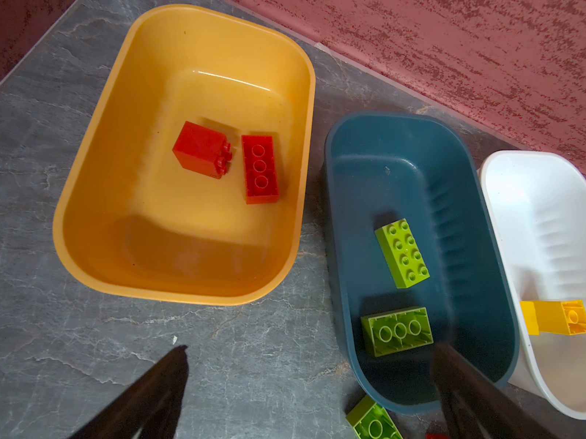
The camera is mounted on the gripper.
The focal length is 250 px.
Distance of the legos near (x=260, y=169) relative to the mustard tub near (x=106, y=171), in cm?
12.6 centimetres
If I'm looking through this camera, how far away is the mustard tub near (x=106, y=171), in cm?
20.8 centimetres
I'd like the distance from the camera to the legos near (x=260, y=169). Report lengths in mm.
256 millimetres
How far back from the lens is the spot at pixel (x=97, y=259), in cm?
19.0 centimetres
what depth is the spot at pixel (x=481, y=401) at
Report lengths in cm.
6.6 centimetres
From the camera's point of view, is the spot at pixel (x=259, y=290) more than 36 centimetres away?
no
